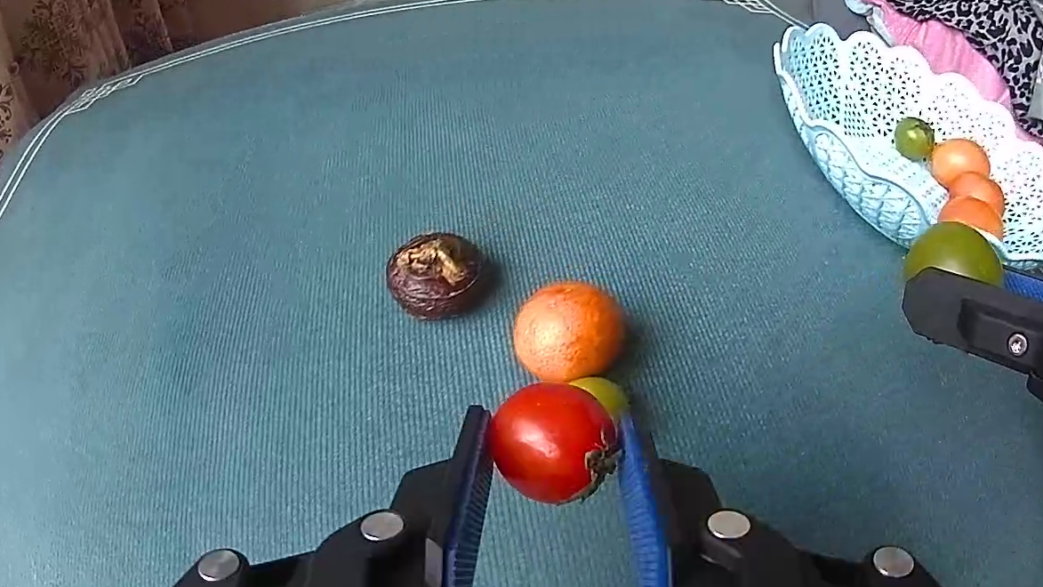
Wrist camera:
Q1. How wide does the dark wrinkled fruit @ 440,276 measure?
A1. ~0.039 m

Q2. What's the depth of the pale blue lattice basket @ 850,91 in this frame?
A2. ~0.317 m

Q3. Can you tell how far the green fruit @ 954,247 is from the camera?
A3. ~0.121 m

